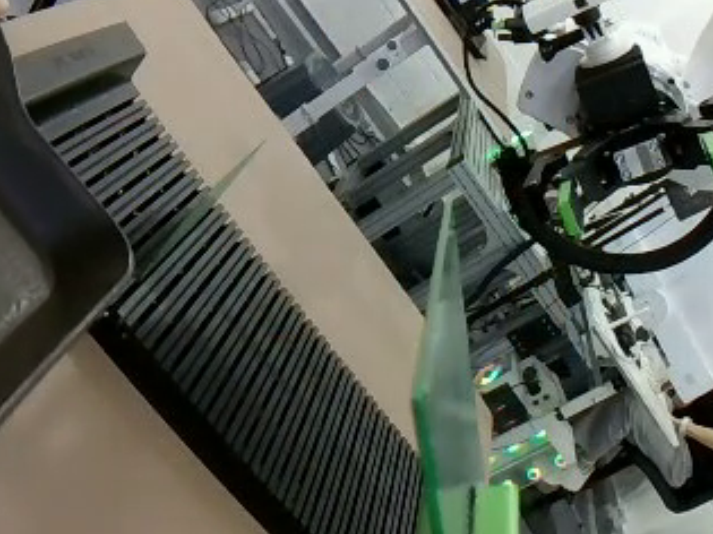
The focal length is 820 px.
In terms of distance to the camera, which is greater: the point at (639, 107) or the point at (394, 379)? The point at (394, 379)
Report the depth value at the point at (542, 401). About 2.67m
Compute the depth of the point at (548, 512) in camera coordinates. About 3.36m
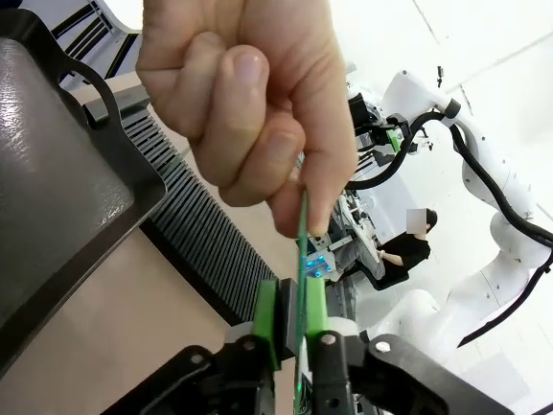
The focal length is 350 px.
In terms of distance to the camera, which is greater: the point at (244, 269) or the point at (332, 116)? The point at (244, 269)
Report the depth value at the point at (425, 323). About 0.74m
Compute the depth of the point at (211, 254) in camera coordinates. About 0.51m
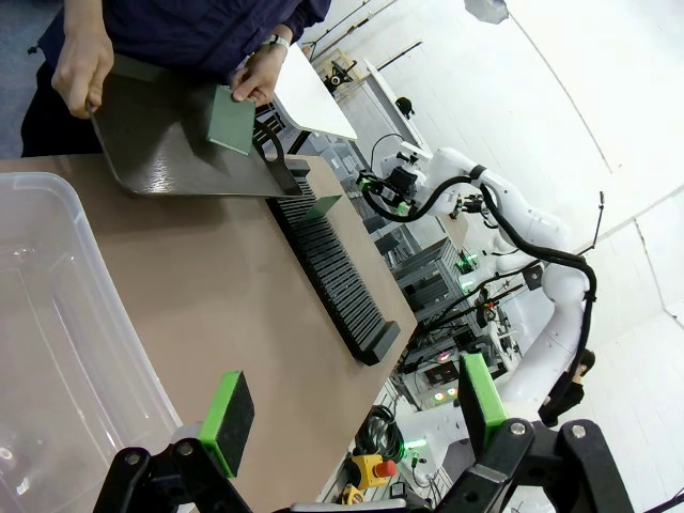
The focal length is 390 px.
In terms of distance to the camera, which is greater: the point at (268, 394) or the point at (376, 273)? The point at (376, 273)
Report the depth value at the point at (146, 70). About 0.51m
Compute the depth of the point at (364, 102) in camera coordinates. About 3.90m
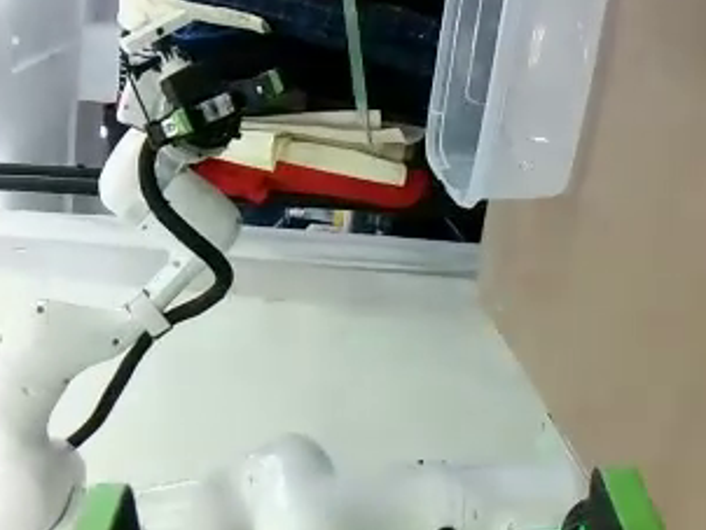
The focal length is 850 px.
In terms of distance to the camera, which is greater: the point at (372, 428) or the point at (52, 52)? The point at (52, 52)
Report the depth value at the point at (26, 395). About 0.92m
Compute the depth of the point at (375, 246) in camera coordinates. About 2.36m
